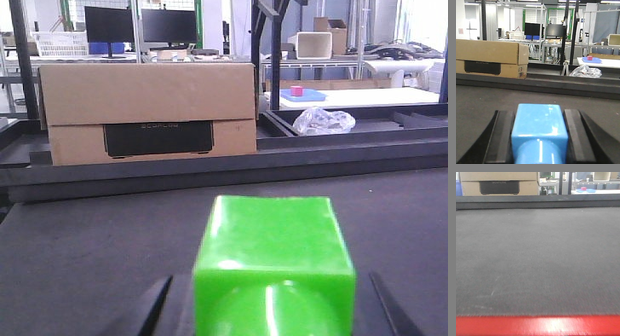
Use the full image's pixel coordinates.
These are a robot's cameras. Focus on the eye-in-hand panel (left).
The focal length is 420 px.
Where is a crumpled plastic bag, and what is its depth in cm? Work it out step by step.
Pixel: (324, 122)
Edge pixels: (293, 122), (354, 118)
Size in the image = √((354 - 293)² + (122 - 118)²) = 61 px
Physical size ≈ 26.4 cm
Distance = focal length × physical size / size in the image = 420 × 26.4 / 61 = 181.8 cm
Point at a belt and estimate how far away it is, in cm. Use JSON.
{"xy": [444, 217], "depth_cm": 85.9}
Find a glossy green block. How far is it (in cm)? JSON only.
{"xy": [273, 241], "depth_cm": 9.7}
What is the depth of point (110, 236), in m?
0.773
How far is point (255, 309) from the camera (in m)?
0.082
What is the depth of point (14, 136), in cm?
146.1
